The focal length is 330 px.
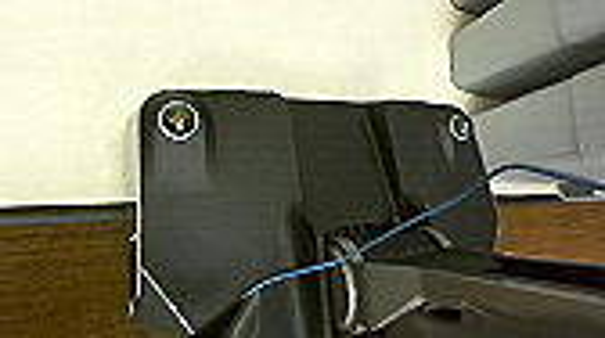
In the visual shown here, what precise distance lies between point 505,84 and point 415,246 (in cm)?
75.7

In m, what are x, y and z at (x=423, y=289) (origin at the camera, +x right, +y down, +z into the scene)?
(0.127, 0.126, 0.342)

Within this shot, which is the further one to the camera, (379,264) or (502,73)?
(502,73)

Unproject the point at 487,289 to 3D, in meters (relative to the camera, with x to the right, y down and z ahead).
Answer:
(0.155, 0.101, 0.273)

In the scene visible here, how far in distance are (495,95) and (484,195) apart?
1.650 ft

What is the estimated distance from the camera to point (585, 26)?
75.2 centimetres

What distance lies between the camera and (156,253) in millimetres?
413

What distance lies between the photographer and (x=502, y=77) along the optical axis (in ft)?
3.04

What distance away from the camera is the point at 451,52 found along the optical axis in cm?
101.4

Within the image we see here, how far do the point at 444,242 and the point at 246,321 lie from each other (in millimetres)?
384

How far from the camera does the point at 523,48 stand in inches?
32.69

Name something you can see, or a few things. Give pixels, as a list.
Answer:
- blue cable [405,224]
- brown floor [63,278]

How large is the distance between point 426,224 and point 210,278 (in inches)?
14.34

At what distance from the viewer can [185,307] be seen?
404mm

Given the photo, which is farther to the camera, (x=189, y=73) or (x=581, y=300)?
(x=189, y=73)

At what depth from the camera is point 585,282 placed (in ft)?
0.81

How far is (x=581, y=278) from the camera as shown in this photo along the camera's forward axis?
0.827 ft

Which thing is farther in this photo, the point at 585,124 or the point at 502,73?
the point at 502,73
